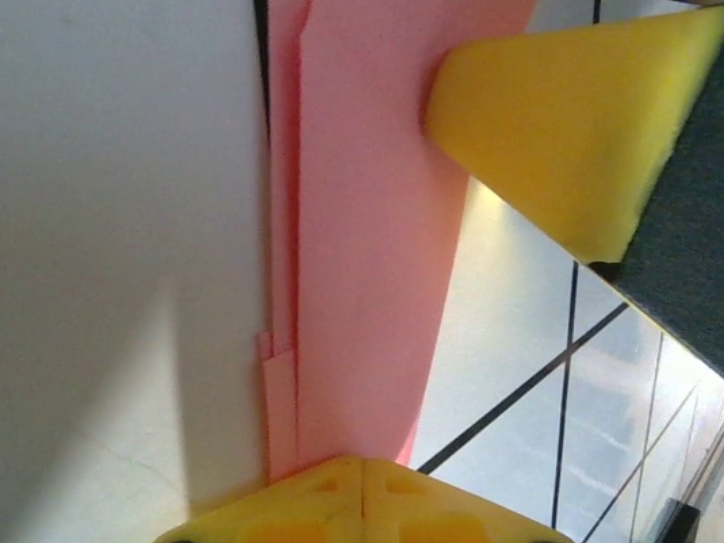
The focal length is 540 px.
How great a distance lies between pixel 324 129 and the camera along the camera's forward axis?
0.251ft

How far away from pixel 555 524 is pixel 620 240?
0.153m

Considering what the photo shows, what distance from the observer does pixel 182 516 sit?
0.072 metres

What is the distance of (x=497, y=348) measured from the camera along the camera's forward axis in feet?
0.425

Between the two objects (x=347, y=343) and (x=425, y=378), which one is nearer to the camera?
(x=347, y=343)

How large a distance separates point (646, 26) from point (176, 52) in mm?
56

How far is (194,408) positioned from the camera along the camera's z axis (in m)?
0.071

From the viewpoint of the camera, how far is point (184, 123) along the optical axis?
2.47 inches

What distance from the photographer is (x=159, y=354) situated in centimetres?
6.6

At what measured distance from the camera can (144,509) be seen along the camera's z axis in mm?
68

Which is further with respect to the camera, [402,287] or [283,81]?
[402,287]

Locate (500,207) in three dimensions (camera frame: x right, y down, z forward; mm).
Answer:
(30, -14, 118)

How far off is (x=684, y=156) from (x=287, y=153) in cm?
5.1

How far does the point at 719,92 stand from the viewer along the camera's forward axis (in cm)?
6.5

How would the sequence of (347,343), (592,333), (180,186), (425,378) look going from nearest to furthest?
(180,186), (347,343), (425,378), (592,333)

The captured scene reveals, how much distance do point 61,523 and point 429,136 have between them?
0.076 metres

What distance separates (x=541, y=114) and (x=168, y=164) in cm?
5.1

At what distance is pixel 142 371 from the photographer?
0.212ft

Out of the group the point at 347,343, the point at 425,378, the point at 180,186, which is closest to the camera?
the point at 180,186

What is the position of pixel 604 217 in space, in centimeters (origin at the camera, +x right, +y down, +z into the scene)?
(3.2, -0.7, 7.1)

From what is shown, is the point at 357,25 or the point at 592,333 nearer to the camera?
the point at 357,25

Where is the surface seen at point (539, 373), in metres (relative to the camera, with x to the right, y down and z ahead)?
(0.050, 0.029, 0.150)

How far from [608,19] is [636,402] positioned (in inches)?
6.43
